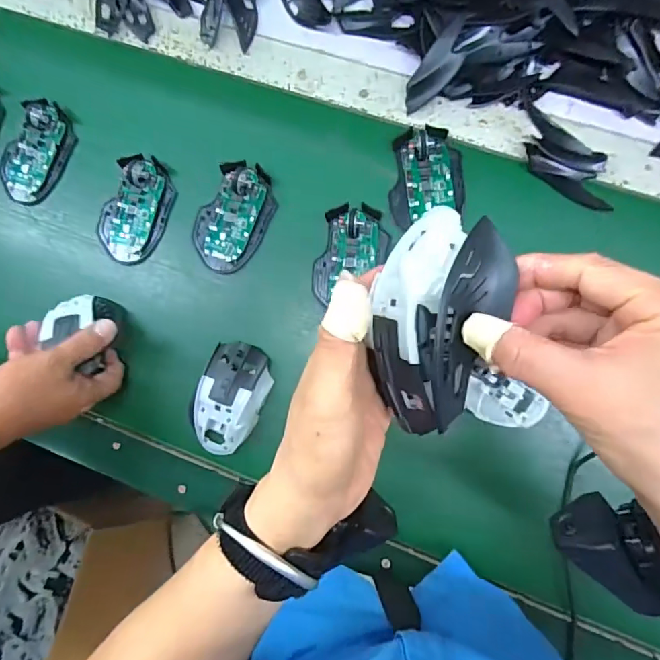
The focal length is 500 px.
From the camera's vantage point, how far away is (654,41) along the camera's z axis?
0.491 m

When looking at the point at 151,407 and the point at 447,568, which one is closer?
the point at 447,568

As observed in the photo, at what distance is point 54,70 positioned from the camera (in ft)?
1.869

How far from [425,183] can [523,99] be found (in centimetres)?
13.0

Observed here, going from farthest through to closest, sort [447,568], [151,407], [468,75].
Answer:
[151,407] → [468,75] → [447,568]

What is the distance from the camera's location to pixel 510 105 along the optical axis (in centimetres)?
50.4

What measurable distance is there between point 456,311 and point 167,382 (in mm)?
398

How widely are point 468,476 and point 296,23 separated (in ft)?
1.695

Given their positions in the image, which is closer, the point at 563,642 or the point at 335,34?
the point at 563,642

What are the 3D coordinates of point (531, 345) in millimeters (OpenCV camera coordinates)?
(85, 7, 208)

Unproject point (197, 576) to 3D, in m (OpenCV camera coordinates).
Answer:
(-0.067, 0.126, 0.253)

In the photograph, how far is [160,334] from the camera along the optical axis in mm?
536

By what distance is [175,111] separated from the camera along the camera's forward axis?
0.542 m

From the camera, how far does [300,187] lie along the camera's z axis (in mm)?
513

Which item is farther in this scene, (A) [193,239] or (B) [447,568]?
(A) [193,239]

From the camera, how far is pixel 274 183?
52.2 centimetres

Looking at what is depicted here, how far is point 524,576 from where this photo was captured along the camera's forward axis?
0.481 m

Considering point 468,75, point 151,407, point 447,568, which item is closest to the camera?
point 447,568

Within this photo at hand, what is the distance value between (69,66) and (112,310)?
0.293 m

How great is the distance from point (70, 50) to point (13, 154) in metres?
0.138

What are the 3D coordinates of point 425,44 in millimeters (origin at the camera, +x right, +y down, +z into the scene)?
(95, -283, 492)

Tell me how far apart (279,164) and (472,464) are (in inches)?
14.63

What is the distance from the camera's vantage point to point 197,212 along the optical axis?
540 mm
